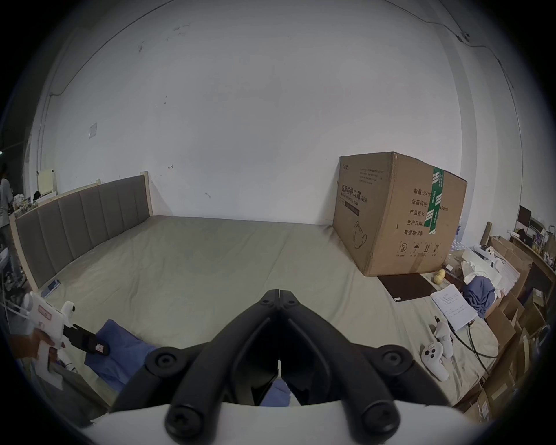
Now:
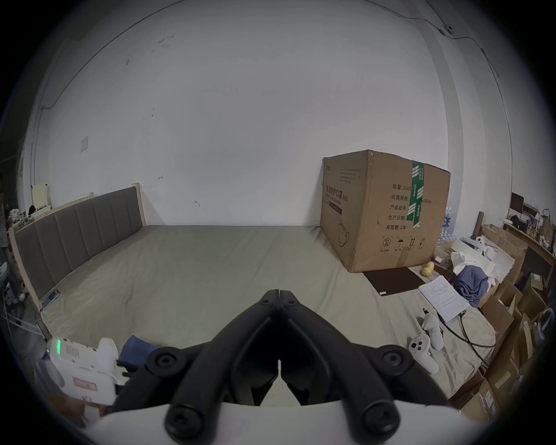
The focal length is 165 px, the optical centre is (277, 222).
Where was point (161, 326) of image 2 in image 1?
[168, 326]
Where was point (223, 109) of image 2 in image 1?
[240, 99]
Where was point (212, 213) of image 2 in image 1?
[222, 206]
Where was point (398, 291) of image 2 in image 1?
[412, 298]
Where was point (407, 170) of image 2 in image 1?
[428, 176]
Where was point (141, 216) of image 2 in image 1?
[148, 205]
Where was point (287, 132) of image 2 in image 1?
[305, 127]
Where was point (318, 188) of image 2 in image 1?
[333, 186]
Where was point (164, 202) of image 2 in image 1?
[173, 193]
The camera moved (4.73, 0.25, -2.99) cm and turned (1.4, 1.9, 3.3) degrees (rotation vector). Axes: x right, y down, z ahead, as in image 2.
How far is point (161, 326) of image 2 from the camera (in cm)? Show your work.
In image 1: (168, 326)
Lens distortion: too large to triangulate
Estimated depth ≈ 33.5 cm
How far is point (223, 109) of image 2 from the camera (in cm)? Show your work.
In image 1: (240, 99)
Lens distortion: too large to triangulate
Estimated depth ≈ 94.1 cm
